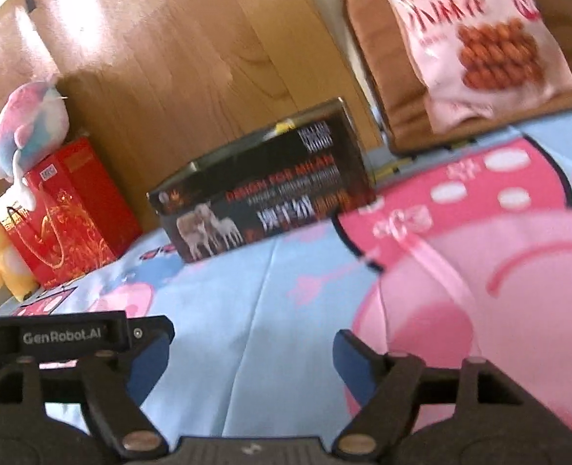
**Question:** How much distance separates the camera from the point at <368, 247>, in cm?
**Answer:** 23.9 centimetres

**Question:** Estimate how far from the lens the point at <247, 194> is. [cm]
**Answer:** 30.8 centimetres

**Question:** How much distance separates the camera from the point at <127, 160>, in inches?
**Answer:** 21.5 inches

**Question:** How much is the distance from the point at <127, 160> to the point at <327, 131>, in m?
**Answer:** 0.399 metres

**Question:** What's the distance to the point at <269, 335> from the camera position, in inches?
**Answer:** 8.1 inches

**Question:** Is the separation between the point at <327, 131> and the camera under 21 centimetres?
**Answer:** No

